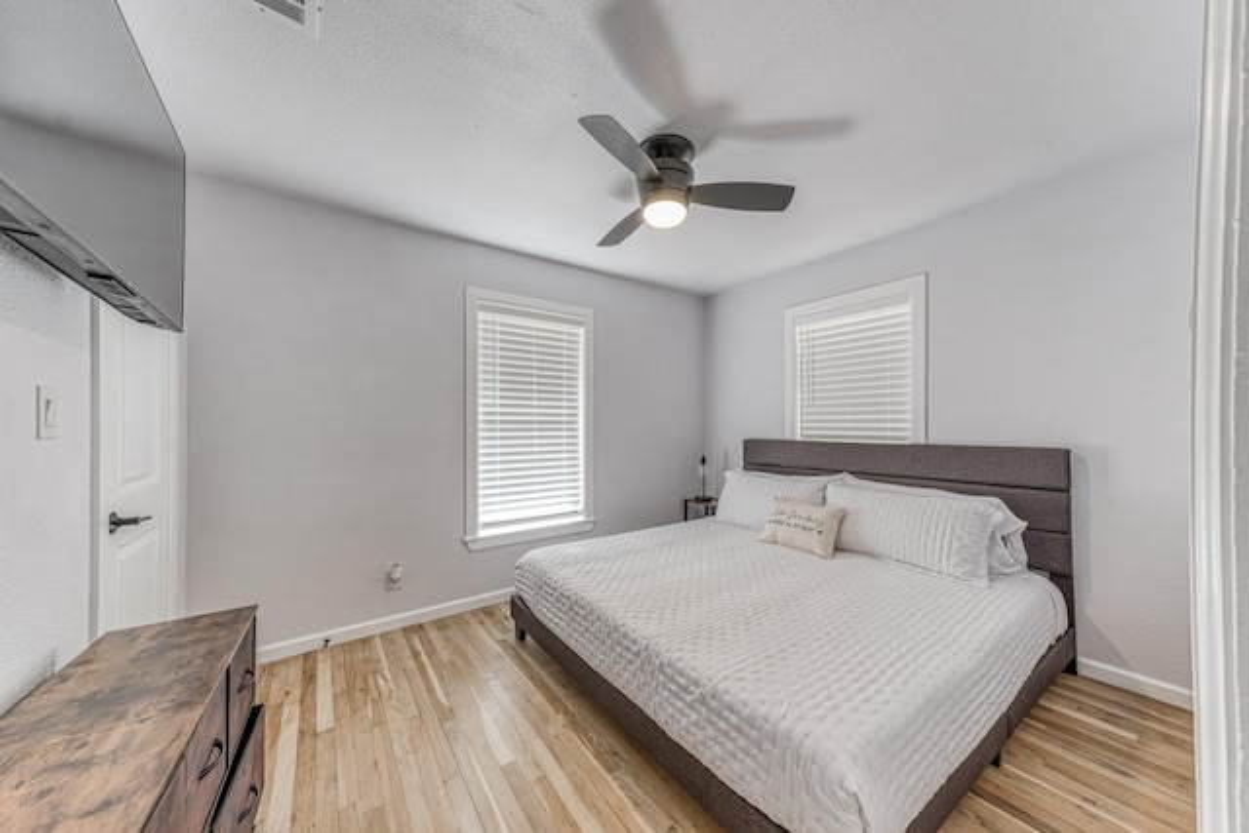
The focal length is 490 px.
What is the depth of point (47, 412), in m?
1.18
